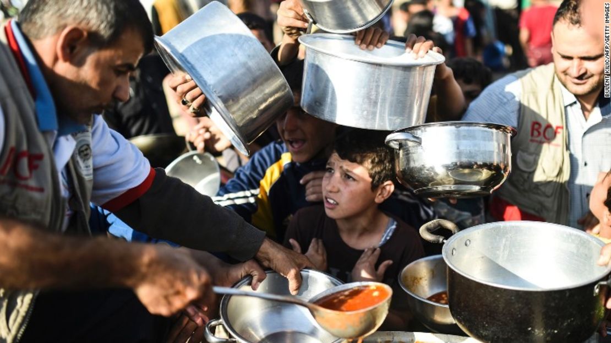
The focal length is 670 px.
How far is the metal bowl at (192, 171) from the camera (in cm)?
423.0
